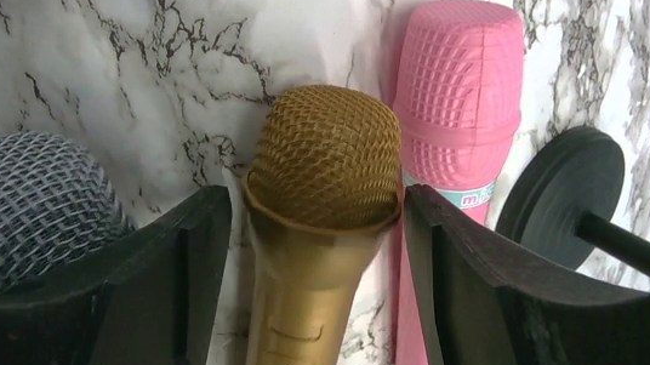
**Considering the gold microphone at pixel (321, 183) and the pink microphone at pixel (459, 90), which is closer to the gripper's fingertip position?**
The gold microphone.

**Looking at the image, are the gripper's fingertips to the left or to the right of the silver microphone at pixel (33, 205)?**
Right.

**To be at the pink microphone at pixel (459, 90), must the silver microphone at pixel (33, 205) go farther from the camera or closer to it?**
Farther.

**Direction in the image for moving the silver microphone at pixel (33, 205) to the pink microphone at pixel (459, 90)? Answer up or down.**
Up.

